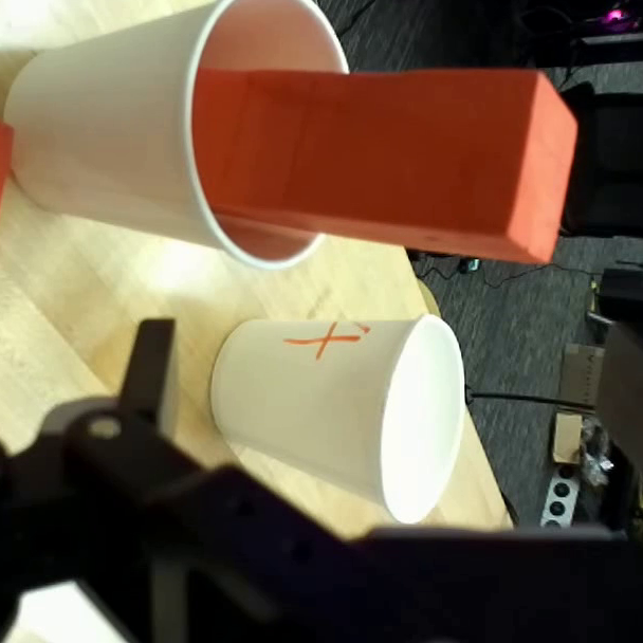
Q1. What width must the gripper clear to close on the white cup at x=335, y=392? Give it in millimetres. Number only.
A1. 66

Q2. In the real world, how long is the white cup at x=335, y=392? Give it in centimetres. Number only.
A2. 10.9

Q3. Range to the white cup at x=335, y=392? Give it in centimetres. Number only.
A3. 30.0

